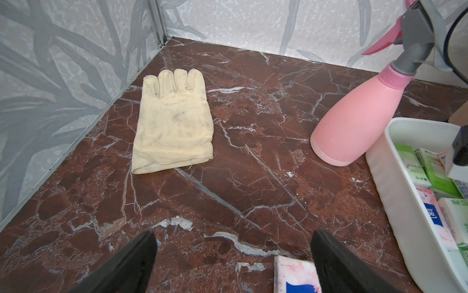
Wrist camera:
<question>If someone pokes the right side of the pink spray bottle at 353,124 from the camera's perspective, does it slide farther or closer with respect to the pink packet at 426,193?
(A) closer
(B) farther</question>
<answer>(B)</answer>
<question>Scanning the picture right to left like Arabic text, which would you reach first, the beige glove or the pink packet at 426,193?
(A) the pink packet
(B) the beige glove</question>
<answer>(A)</answer>
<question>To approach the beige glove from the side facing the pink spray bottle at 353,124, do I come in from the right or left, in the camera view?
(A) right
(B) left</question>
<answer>(A)</answer>
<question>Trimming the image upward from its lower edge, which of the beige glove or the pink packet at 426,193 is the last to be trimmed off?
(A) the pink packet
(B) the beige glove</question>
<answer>(B)</answer>
